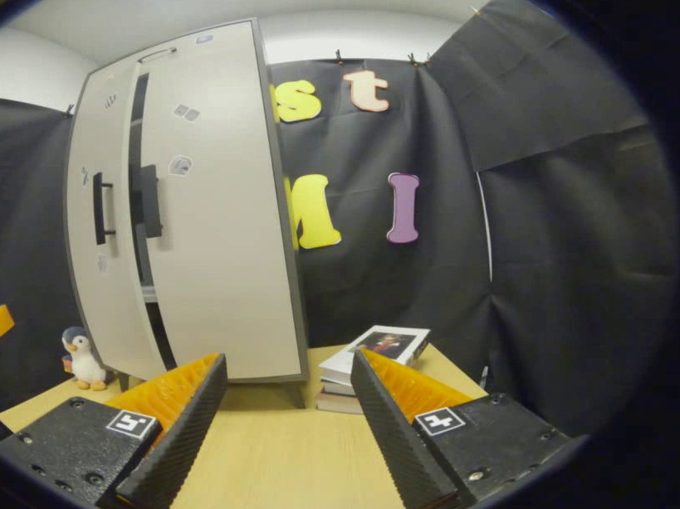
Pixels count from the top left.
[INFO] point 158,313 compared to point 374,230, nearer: Point 158,313
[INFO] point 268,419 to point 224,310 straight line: 35.1cm
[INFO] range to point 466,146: 95.8cm
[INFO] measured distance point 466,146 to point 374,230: 59.8cm
